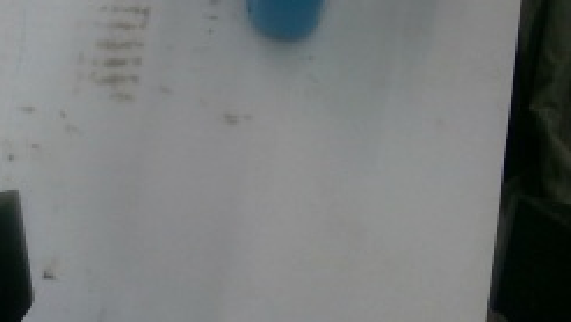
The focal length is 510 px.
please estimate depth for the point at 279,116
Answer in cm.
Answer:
Depth: 30.9 centimetres.
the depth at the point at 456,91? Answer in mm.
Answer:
Close to 323 millimetres.
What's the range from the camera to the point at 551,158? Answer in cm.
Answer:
I'd estimate 44.1 centimetres.
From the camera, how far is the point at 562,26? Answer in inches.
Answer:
It's about 18.6 inches away.
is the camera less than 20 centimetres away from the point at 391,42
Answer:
nope
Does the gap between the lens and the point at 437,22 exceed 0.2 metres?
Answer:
yep
